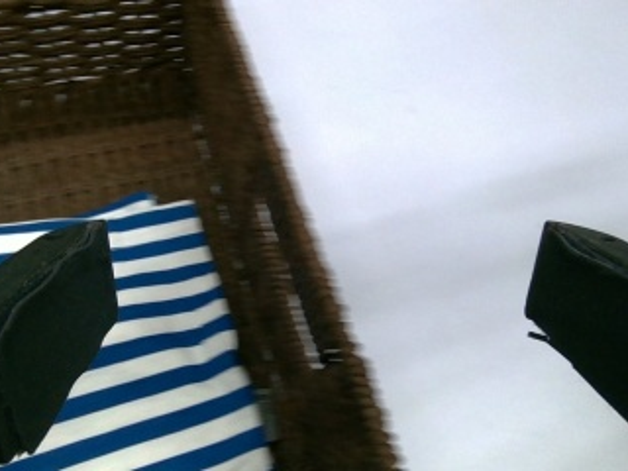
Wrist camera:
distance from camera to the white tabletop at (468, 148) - 341 mm.
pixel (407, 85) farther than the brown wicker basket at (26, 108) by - 92 mm.
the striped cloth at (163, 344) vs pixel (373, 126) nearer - The striped cloth at (163, 344).
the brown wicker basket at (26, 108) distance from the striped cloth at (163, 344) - 184 mm.
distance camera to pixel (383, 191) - 306 mm.
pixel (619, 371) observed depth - 74 mm.
